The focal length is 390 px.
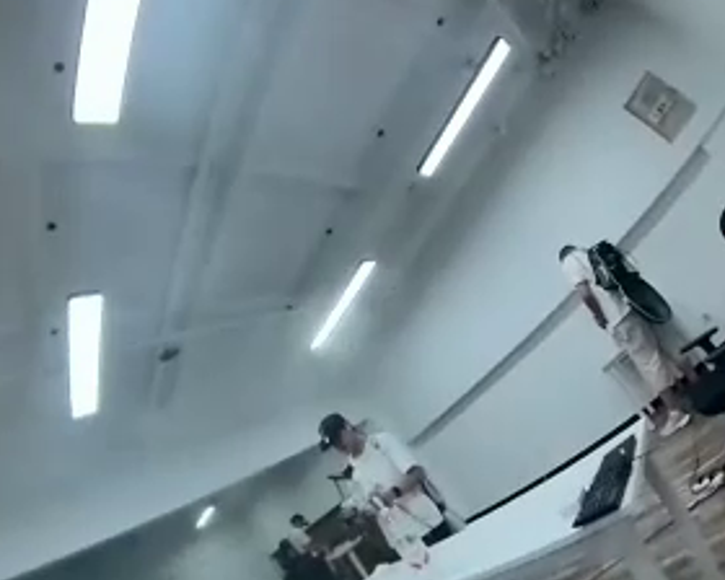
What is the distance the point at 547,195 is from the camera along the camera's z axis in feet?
14.732

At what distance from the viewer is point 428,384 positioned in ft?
18.135

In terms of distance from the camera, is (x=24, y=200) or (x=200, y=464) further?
(x=200, y=464)

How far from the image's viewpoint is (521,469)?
4721 mm

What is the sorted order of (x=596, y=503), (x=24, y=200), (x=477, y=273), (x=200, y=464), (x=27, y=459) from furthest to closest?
(x=477, y=273) → (x=200, y=464) → (x=27, y=459) → (x=24, y=200) → (x=596, y=503)

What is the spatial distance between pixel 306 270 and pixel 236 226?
4.324 ft

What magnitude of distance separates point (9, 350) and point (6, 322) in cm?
36.0

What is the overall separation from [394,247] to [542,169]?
1947mm

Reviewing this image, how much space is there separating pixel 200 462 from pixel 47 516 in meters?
1.894

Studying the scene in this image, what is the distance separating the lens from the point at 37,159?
2.077m

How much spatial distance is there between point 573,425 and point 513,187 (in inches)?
110.71

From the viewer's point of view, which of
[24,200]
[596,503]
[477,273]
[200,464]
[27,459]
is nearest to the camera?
[596,503]

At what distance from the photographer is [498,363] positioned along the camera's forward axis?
4.893m

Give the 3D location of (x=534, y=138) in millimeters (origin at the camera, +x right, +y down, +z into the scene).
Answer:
(1962, -1747, 4524)

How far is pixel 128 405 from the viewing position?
3985mm

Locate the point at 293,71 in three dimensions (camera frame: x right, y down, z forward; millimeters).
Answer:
(-451, -1682, 2921)

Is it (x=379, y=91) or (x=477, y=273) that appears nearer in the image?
(x=379, y=91)

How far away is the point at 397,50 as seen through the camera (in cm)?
339.0

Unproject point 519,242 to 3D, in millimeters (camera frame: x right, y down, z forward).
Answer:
(1821, -592, 4713)

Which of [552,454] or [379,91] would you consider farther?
[552,454]

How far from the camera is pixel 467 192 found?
16.611ft

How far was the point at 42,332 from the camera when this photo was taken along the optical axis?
2811mm

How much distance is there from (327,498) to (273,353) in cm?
323.5
